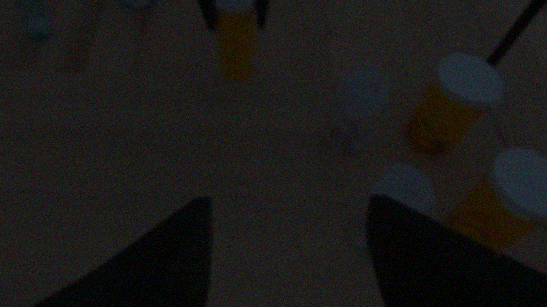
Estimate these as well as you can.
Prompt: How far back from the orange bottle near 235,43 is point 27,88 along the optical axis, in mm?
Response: 58 mm

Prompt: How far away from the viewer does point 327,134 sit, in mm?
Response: 343 mm

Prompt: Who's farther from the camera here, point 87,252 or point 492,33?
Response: point 492,33

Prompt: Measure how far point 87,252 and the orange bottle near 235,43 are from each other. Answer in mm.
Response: 152 mm

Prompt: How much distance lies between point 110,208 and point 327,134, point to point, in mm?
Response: 161 mm

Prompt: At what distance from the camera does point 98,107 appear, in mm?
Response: 330 mm

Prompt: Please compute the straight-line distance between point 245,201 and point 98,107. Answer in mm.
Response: 130 mm

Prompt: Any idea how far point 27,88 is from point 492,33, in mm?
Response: 485 mm

